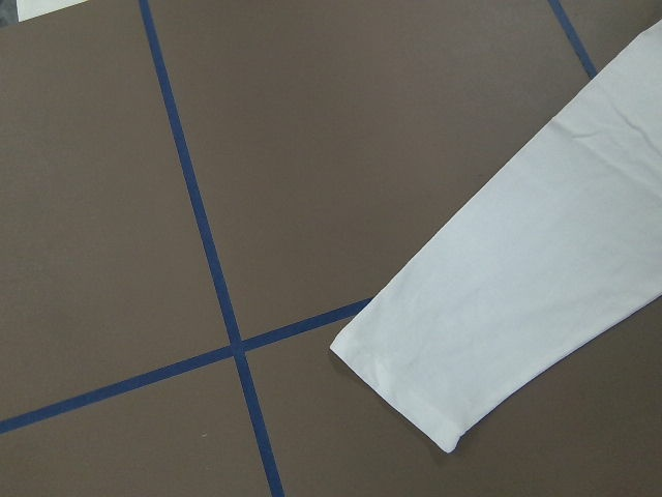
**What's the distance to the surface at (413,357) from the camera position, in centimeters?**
40.6

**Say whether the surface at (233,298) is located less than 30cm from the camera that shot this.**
no

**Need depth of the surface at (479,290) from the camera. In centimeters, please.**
41.9

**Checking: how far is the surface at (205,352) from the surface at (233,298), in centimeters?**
5.1

